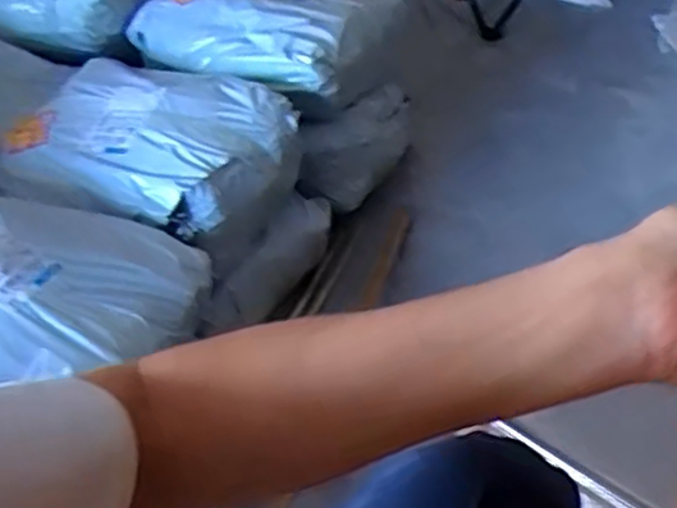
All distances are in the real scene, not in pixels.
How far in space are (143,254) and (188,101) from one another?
25.3 cm

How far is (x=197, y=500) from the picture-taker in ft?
1.17

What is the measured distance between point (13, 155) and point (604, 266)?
944mm

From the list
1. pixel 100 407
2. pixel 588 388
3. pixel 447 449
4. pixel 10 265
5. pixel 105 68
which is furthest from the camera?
pixel 105 68

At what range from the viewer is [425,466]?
1.582ft

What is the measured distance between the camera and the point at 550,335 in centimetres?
30.7

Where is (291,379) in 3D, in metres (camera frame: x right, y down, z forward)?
(-0.021, 0.055, 0.344)

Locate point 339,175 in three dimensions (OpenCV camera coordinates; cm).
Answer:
(0.2, -12.3, 124.3)

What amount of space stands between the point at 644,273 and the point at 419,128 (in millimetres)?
1109

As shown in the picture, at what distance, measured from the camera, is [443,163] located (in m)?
1.38

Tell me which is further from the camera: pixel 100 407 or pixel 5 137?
pixel 5 137

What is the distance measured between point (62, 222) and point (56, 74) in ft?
1.45

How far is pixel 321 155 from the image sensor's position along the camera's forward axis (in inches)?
47.55

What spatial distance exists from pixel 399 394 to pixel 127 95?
0.89 m

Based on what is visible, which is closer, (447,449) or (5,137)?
(447,449)

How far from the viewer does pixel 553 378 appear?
0.30 meters

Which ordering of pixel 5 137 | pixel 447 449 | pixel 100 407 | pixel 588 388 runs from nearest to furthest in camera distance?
1. pixel 588 388
2. pixel 100 407
3. pixel 447 449
4. pixel 5 137

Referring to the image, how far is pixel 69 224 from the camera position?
3.229 ft

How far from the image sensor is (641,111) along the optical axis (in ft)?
5.59

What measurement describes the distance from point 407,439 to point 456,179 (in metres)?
1.06

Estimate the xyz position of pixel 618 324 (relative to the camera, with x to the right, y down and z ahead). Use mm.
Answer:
(105, 26, 295)

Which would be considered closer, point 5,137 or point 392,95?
point 5,137

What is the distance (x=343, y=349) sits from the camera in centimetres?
33.8
